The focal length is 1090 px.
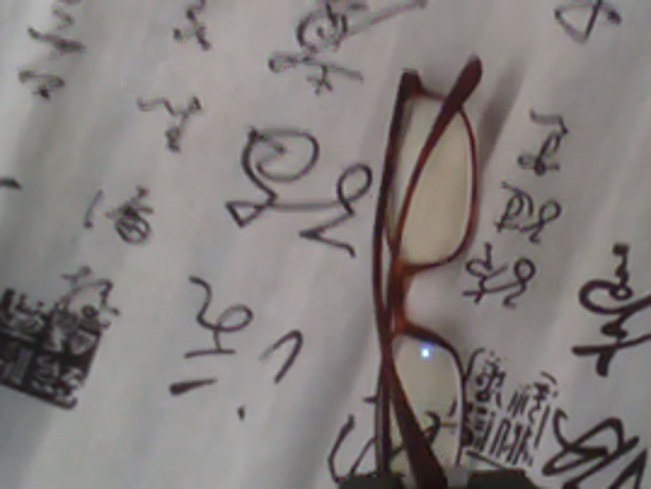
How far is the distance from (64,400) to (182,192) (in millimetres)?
71

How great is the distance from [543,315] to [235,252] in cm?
9.1

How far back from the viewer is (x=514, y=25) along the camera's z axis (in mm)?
302

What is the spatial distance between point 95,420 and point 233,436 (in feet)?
0.134

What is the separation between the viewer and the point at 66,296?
0.332 meters

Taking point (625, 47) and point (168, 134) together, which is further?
point (168, 134)

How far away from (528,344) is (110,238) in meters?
0.125

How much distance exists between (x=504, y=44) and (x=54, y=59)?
129 mm

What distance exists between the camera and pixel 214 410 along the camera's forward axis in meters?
0.329

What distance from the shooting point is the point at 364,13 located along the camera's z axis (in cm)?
30.8

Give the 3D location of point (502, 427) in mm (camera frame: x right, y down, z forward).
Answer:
(51, 53, 317)

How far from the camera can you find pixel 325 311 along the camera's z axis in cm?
32.0

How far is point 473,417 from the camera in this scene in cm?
31.8

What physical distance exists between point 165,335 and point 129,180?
4.6 centimetres

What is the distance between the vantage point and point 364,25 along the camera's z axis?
30.9 cm

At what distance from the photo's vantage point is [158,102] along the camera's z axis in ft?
1.053

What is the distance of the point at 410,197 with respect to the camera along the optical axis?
1.025 feet

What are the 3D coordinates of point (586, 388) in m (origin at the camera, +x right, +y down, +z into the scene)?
(0.075, 0.042, 0.310)

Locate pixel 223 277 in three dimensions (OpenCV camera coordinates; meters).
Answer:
(-0.029, 0.009, 0.324)

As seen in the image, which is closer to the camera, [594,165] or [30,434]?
[594,165]
